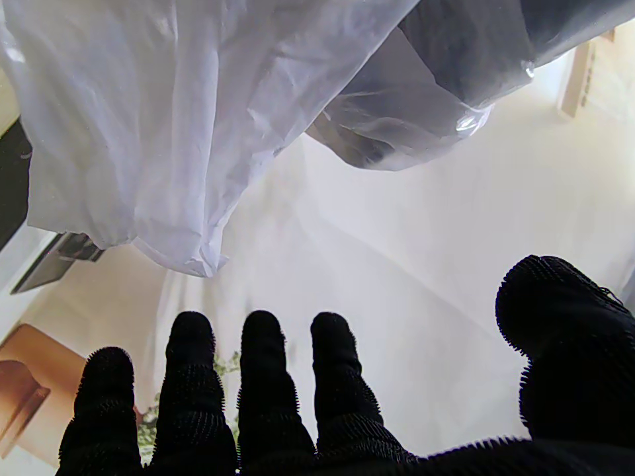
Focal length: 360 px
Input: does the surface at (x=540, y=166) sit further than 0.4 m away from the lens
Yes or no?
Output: yes
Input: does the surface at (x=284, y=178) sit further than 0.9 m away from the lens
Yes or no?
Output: no
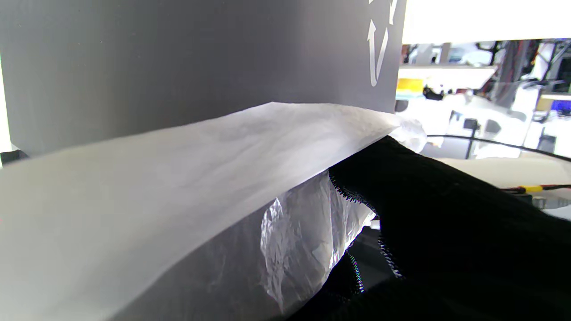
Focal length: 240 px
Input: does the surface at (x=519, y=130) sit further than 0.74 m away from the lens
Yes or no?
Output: yes
